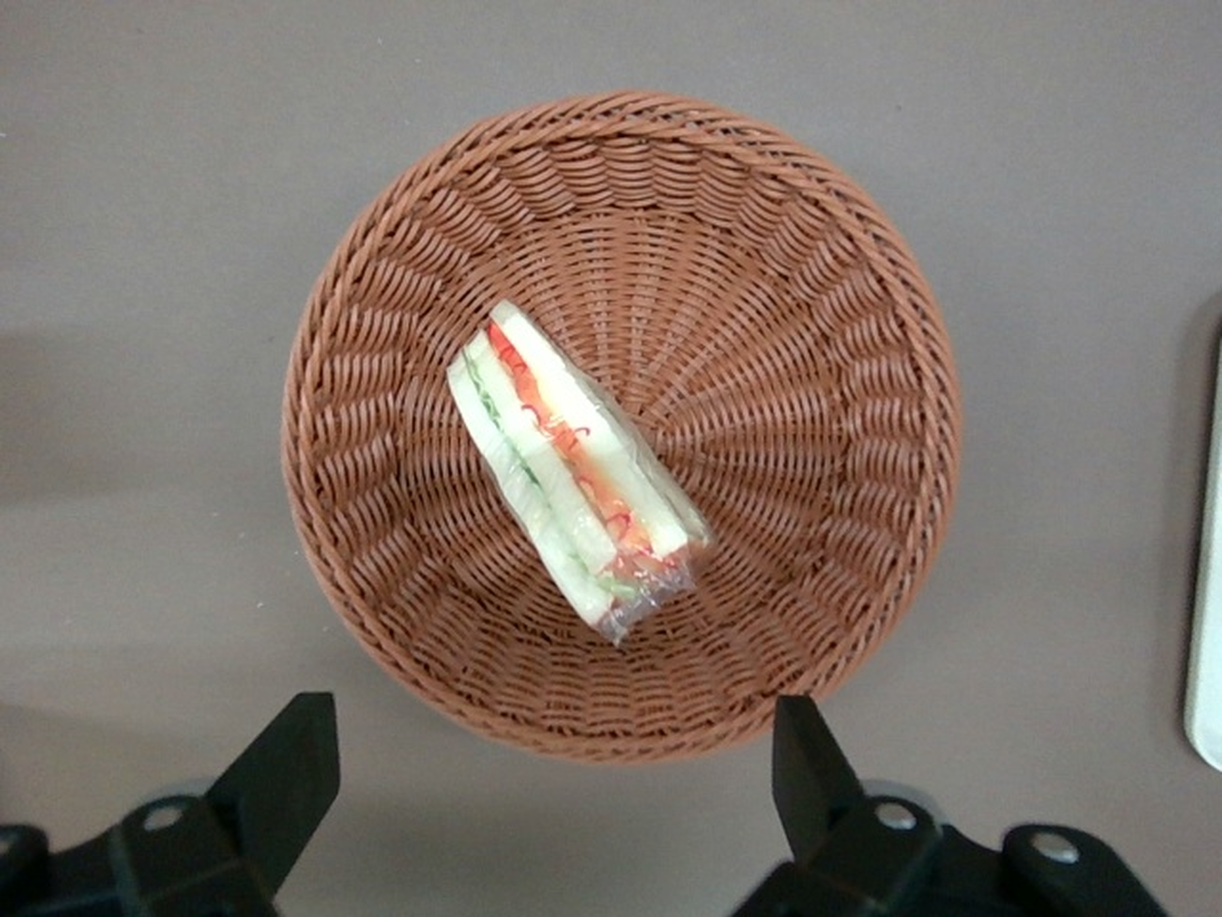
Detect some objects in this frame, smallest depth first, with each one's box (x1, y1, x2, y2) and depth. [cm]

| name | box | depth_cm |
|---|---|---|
| wrapped sandwich | [447, 300, 712, 644] | 25.9 |
| brown wicker basket | [283, 94, 960, 762] | 35.1 |

